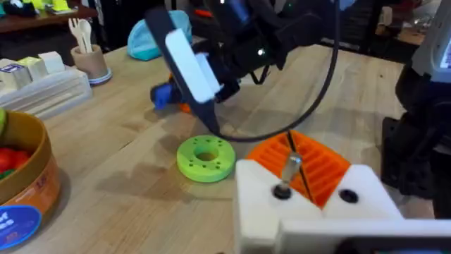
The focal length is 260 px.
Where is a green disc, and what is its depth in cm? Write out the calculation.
Location: (206, 152)
Endpoints: (177, 159), (235, 159)
Apparent size = 235 - 177 = 58 px
Actual size ≈ 8.5 cm
Depth = focal length · actual size / apparent size = 260 · 8.5 / 58 = 38.1 cm
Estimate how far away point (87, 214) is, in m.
0.314
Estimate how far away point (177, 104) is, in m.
0.522
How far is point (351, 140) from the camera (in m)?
0.472
